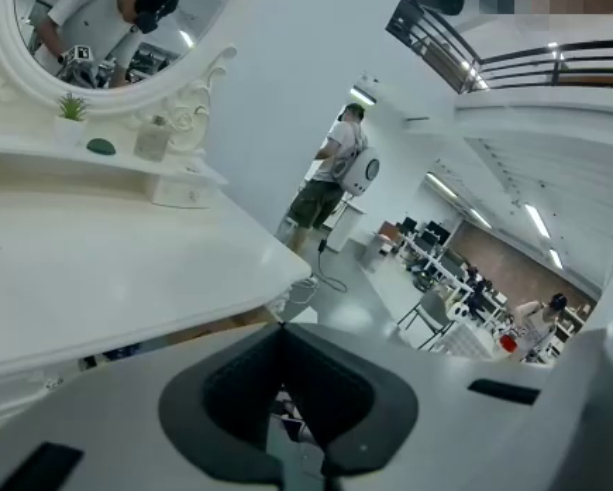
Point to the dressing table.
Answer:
(51, 265)

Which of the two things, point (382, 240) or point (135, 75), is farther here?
point (382, 240)

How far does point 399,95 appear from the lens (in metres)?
2.382

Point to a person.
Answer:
[340, 160]

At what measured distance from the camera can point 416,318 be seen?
2.874 m

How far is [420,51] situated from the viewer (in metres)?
1.882

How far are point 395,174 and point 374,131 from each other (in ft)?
2.754

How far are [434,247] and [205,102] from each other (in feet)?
17.769

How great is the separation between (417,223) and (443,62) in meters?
3.399

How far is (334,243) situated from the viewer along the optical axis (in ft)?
10.493

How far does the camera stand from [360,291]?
2697mm

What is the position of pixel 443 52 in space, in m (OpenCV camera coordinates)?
(1.893, -2.439, 1.897)

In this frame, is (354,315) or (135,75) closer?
(135,75)

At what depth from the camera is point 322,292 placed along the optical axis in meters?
2.177

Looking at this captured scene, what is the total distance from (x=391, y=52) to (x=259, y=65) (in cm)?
223.9

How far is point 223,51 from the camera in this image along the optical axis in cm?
35.4

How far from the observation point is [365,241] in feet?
13.123

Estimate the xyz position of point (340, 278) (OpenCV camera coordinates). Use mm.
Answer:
(424, 419, 2679)

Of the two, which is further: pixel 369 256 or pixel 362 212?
pixel 369 256
